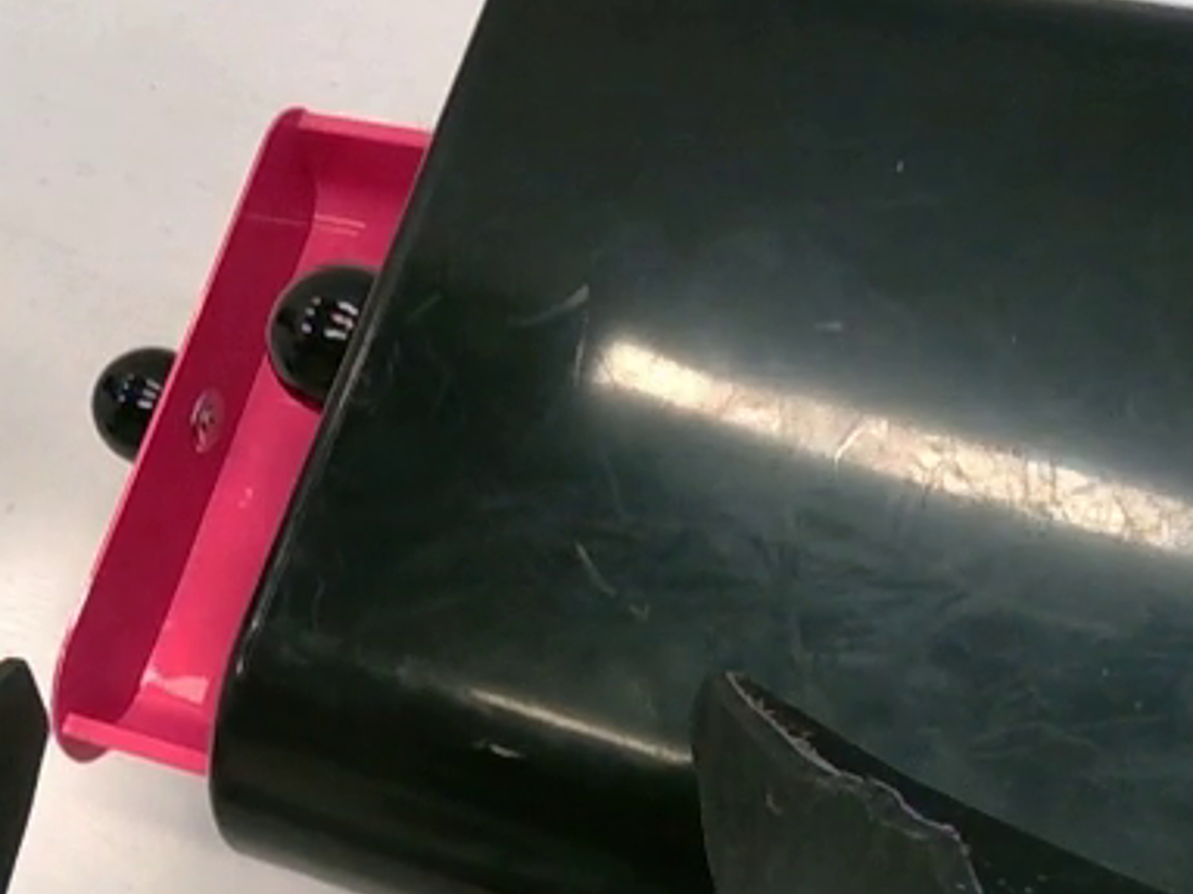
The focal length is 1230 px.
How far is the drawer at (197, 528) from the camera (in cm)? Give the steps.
Real span ≈ 16.9 cm
Edges: (119, 751), (343, 117)
Span in pixels = √((343 - 119)² + (751 - 117)²) = 672 px
Distance from the camera = focal length × real span / span in pixels = 1230 × 16.9 / 672 = 30.9 cm
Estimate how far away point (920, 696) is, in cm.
17.1
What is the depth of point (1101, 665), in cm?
16.8
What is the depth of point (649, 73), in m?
0.214
